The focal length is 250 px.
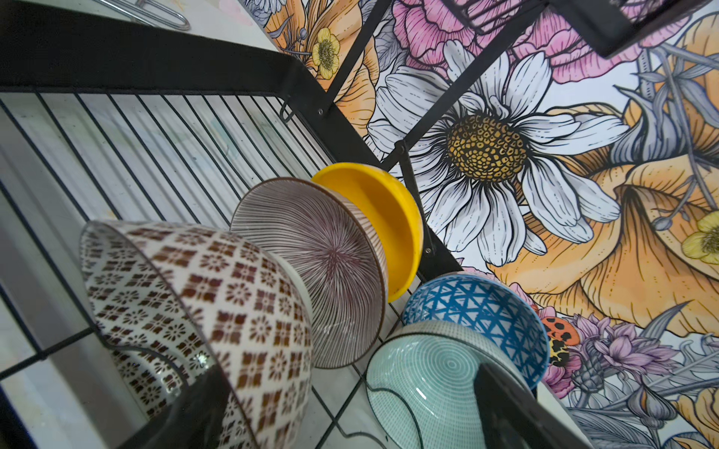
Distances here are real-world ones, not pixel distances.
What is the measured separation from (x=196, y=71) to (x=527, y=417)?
30.8 centimetres

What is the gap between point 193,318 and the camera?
6.3 centimetres

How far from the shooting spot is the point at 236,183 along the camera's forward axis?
0.238 metres

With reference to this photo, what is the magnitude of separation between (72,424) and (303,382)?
0.125 metres

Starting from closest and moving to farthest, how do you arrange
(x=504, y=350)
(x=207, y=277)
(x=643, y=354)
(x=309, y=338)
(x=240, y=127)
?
(x=207, y=277) < (x=309, y=338) < (x=504, y=350) < (x=240, y=127) < (x=643, y=354)

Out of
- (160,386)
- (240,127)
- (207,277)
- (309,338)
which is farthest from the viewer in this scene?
(240,127)

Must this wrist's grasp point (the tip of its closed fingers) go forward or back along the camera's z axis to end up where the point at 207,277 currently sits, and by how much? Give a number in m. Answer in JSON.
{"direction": "back", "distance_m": 0.021}

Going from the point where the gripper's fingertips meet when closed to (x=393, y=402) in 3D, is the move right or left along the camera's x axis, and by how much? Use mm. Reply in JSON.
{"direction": "right", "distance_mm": 34}

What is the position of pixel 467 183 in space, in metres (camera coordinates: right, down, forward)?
(0.170, -0.076, 0.372)

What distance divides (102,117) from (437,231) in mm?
418

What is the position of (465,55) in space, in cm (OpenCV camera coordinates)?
(14.3, -21.6, 31.7)

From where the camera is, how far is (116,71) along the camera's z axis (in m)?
0.189

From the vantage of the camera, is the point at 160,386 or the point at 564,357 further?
the point at 564,357

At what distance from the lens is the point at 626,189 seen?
28.6cm

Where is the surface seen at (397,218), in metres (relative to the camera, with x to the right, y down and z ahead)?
(0.031, -0.012, 0.173)

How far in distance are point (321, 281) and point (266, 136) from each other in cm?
19.2

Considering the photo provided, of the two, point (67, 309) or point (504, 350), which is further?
point (504, 350)

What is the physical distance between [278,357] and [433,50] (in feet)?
1.281

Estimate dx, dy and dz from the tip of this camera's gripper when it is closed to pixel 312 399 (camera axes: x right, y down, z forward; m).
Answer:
(-0.028, 0.060, 0.089)

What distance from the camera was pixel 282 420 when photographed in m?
0.077

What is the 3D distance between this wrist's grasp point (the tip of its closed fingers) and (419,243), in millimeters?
103

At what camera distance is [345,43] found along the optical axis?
390 mm

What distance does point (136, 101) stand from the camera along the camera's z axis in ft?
0.717

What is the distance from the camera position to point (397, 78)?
0.368 meters

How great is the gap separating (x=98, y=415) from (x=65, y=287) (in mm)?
69

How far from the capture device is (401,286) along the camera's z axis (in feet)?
0.608

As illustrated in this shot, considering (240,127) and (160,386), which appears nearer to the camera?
(160,386)
